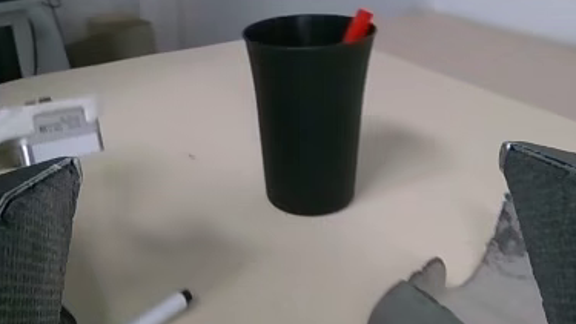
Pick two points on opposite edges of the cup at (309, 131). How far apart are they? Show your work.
True size: about 13.4 cm
Endpoints: (309, 14), (309, 215)
Size in the image = 215 - 14 = 201 px
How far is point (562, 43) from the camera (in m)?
0.69
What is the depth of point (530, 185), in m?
0.09
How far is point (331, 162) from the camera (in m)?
0.38
